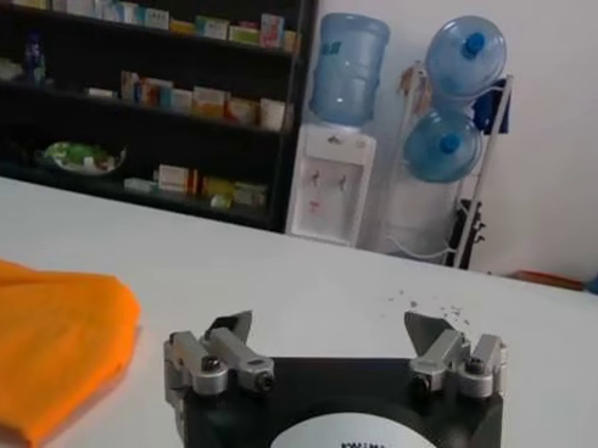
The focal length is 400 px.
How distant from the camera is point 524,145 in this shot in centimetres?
179.5

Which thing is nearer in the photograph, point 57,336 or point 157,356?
point 57,336

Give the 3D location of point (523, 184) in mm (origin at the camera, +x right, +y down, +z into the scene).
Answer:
(1063, -187, 1851)

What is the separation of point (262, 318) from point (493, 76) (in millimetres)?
1318

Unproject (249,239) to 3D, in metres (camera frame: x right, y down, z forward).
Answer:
(-0.079, 0.024, 0.637)

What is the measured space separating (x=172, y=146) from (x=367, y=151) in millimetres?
1009

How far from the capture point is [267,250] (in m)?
0.61

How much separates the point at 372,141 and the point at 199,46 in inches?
36.87

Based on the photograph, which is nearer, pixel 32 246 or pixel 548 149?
pixel 32 246

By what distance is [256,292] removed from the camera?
484mm

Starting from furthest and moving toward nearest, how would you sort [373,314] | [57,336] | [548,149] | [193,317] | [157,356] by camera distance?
[548,149], [373,314], [193,317], [157,356], [57,336]

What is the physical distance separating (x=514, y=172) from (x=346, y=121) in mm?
876

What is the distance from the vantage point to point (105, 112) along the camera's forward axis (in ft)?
6.52

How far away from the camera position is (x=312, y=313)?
1.511 feet

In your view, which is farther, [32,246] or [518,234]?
[518,234]

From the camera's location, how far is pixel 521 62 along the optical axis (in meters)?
1.69

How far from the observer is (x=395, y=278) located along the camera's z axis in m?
0.58

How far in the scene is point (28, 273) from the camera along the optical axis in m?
0.37

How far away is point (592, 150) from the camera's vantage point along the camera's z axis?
1.76m

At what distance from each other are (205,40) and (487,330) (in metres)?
1.55

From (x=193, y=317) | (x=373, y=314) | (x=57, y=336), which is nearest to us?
(x=57, y=336)

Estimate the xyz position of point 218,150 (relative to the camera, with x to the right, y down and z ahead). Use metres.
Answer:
(-0.391, -0.359, 1.960)

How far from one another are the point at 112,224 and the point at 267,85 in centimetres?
139.7
